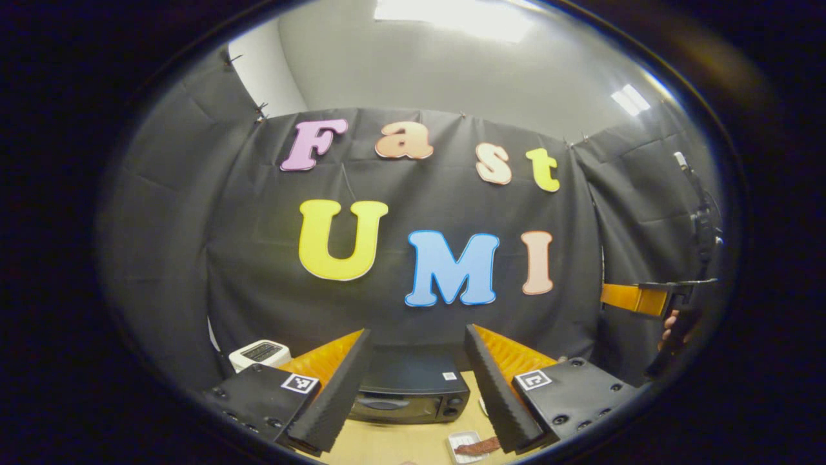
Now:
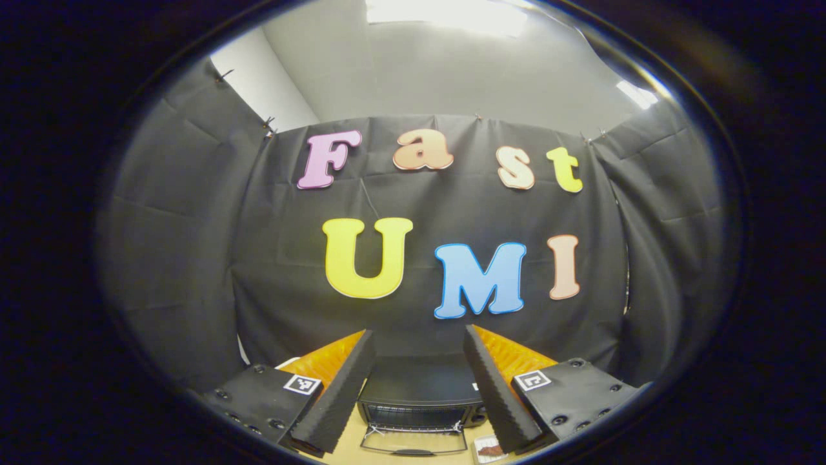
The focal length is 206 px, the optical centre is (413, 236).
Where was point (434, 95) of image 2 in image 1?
[425, 95]
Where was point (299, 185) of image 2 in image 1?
[282, 166]
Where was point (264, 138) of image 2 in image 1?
[255, 122]
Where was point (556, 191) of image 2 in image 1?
[533, 189]
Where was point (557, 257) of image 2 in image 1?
[530, 252]
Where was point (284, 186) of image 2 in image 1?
[267, 167]
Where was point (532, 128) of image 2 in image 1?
[515, 129]
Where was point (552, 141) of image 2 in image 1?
[532, 142]
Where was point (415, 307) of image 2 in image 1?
[386, 292]
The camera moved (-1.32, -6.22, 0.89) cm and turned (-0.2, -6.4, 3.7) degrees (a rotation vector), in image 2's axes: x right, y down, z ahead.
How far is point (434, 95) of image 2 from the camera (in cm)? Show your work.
In image 1: (425, 95)
Lens distortion: too large to triangulate
Depth ≈ 181.8 cm
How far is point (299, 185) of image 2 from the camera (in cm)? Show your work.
In image 1: (282, 166)
Lens distortion: too large to triangulate
Depth ≈ 80.8 cm
